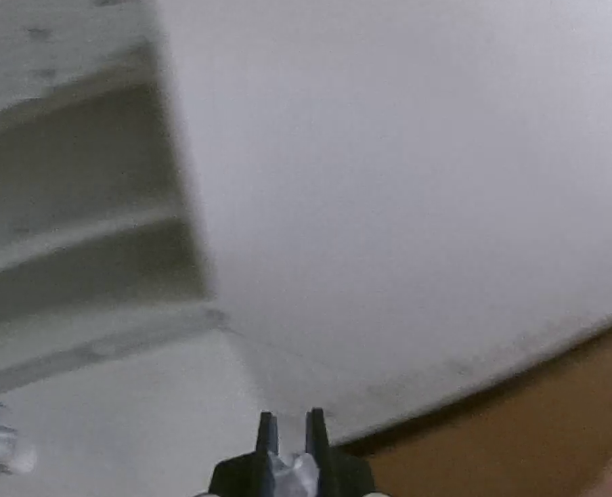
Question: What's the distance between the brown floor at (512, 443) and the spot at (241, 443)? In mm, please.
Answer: 909mm

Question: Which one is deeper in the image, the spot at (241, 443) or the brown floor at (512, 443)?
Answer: the brown floor at (512, 443)

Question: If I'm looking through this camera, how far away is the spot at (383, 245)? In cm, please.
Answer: 73.0cm

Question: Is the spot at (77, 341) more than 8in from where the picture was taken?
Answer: yes

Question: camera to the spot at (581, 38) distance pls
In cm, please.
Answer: 71.9cm

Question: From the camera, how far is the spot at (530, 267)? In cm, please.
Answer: 90.2cm

